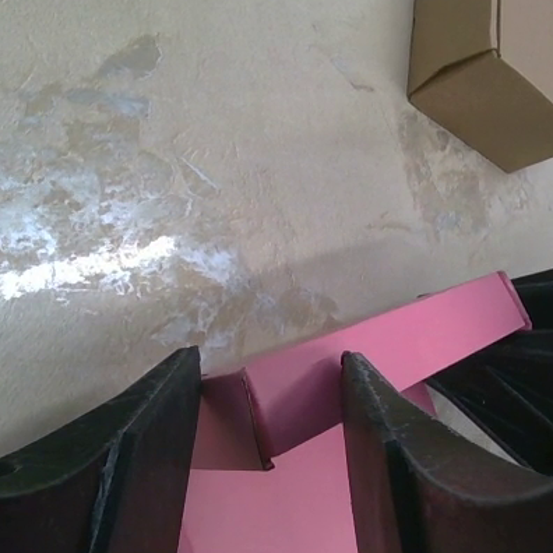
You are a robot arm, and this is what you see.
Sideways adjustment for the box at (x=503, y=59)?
11.6 centimetres to the right, more or less.
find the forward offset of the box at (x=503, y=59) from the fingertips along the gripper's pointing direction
The box at (x=503, y=59): 19.0 centimetres.
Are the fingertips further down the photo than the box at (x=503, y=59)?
Yes.
